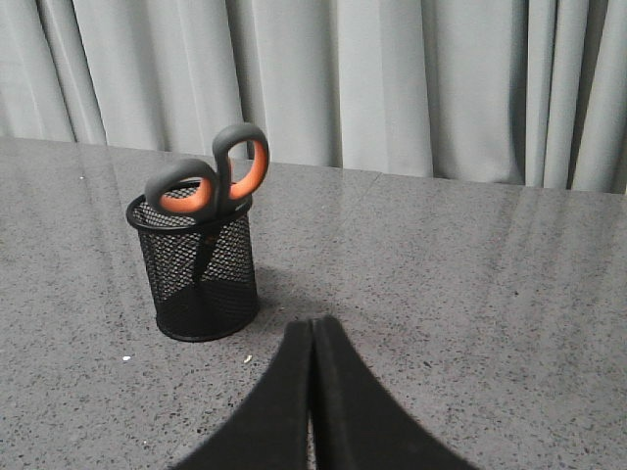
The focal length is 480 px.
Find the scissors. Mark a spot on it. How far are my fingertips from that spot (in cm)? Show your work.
Where the fingertips would meet: pixel (320, 355), depth ~ 11.7 cm
Scissors: pixel (218, 196), depth ~ 30.3 cm
Forward = object depth - fingertip depth = 30.3 - 11.7 = 18.6 cm
Right of the fingertips ~ -6.3 cm
Down from the fingertips ~ -5.0 cm
Total distance = sqrt(forward**2 + right**2 + down**2) = sqrt(18.6**2 + (-6.3)**2 + (-5.0)**2) = 20.3 cm
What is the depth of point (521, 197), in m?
0.58
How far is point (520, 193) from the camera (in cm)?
58.5
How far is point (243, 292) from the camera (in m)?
0.37
